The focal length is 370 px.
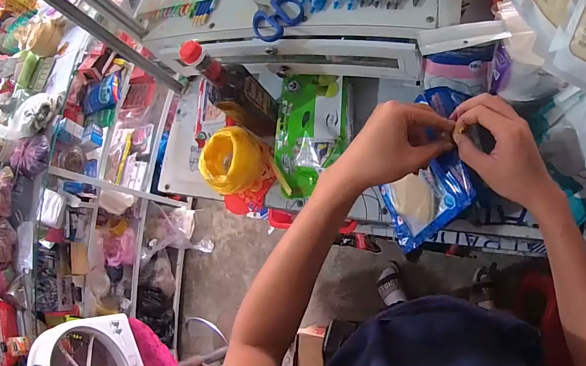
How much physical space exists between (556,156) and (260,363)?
0.47 meters

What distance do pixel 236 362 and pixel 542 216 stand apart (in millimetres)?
394

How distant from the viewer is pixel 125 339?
93.8 cm

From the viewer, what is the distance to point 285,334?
0.41 meters

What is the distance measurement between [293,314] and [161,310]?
59.83 inches

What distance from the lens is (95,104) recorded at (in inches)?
53.28

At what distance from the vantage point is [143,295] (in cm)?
164.6

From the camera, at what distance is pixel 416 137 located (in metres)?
0.41

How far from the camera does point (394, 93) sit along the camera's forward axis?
2.087 feet

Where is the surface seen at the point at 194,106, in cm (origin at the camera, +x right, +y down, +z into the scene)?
(-22.6, -16.8, 78.8)

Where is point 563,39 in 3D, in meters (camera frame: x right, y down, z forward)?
(0.156, -0.091, 0.162)

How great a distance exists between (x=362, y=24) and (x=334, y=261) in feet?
4.22

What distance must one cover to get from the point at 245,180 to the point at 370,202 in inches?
8.62

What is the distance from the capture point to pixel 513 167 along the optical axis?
33.2cm

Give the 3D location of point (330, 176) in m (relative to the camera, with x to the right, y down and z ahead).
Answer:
(0.040, -0.006, 0.386)

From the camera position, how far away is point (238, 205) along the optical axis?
0.68m

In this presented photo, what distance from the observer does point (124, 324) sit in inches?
38.03
